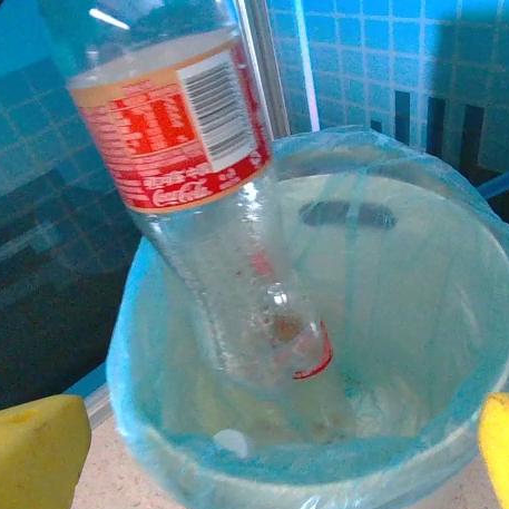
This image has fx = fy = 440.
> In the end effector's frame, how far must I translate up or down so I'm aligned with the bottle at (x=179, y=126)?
Up: 4.8 centimeters
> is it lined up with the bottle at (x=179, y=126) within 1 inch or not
No
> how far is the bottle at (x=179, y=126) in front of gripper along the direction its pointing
7.3 centimeters
